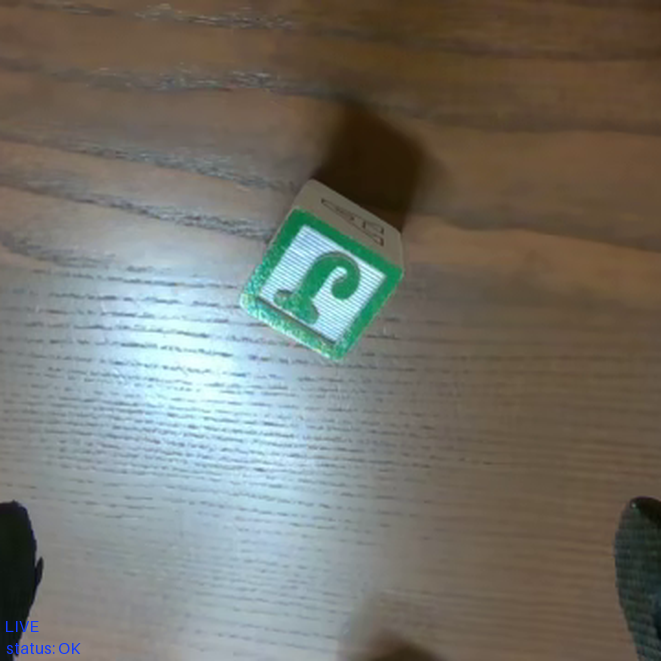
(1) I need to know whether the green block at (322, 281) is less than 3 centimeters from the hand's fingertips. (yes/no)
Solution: No
